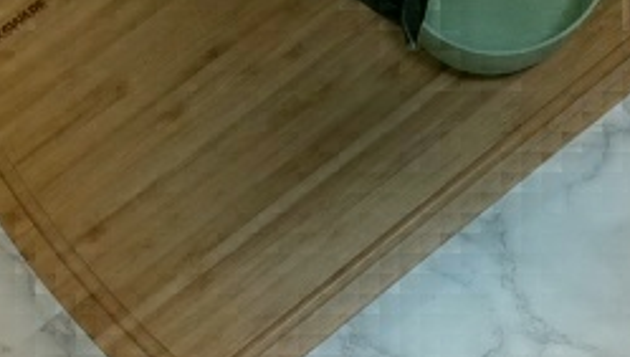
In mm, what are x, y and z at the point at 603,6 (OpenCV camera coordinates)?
(168, -101, 446)

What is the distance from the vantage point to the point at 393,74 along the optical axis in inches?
17.85

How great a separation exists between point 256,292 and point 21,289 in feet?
0.45

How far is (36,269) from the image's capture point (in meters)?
0.45

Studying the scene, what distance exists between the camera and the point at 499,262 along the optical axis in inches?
17.28

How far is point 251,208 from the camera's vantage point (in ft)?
1.47

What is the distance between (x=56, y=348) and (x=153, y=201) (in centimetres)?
10.0

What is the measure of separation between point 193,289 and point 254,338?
0.04 m

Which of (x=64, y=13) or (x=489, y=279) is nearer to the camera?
(x=489, y=279)

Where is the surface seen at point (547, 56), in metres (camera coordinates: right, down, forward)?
(0.126, -0.066, 0.414)

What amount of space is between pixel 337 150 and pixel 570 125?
0.14 m

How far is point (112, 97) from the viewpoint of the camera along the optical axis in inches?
18.43

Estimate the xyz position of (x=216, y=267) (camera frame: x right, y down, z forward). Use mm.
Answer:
(-55, 50, 443)

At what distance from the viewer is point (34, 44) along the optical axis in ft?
1.57

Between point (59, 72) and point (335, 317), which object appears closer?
point (335, 317)

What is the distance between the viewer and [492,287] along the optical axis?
0.44 meters

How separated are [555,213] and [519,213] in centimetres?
2.0

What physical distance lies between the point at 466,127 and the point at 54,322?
26.1 centimetres

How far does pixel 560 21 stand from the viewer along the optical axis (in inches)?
17.37

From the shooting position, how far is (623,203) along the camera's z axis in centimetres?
43.7
